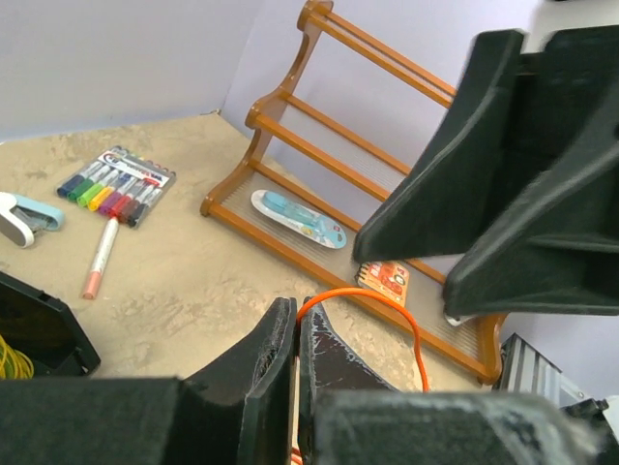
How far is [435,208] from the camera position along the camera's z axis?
0.171 meters

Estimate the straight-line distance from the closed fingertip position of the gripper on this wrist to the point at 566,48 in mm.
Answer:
149

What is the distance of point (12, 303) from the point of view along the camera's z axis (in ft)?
1.089

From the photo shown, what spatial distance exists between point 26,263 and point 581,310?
0.479m

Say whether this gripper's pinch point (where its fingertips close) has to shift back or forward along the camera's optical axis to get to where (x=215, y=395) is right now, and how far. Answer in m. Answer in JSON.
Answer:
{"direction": "back", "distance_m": 0.081}

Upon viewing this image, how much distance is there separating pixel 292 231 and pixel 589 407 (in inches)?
17.20

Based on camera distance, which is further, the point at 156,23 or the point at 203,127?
the point at 203,127

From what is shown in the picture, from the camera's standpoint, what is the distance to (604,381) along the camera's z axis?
687 millimetres

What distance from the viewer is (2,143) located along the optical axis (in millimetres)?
535

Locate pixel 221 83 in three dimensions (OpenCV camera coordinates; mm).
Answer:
(-174, -296, 836)

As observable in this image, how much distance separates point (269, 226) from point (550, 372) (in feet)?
1.792

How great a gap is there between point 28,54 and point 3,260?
25.7 cm

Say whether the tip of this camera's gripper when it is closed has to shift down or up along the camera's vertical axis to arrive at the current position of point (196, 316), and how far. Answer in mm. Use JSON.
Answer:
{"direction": "down", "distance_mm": 69}

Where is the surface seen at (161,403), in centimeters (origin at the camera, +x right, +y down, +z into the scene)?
(-1.1, 1.3, 3.2)

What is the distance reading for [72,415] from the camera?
3.2 centimetres

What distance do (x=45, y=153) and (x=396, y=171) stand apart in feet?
1.634

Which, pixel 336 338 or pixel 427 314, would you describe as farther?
pixel 427 314

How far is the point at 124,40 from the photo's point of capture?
59.6cm

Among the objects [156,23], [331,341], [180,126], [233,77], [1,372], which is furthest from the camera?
[233,77]

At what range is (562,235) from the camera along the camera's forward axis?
0.135 meters

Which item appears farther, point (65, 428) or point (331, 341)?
point (331, 341)

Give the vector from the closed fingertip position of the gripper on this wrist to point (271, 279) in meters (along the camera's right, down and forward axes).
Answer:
(-0.049, 0.038, 0.425)

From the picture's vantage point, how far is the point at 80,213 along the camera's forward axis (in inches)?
20.01

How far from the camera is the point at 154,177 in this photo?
59.9 centimetres

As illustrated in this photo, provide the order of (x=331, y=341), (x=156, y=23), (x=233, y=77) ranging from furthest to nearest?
(x=233, y=77) → (x=156, y=23) → (x=331, y=341)

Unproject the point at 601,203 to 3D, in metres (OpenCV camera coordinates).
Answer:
(0.102, -0.010, 0.142)

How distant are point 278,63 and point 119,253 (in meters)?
0.495
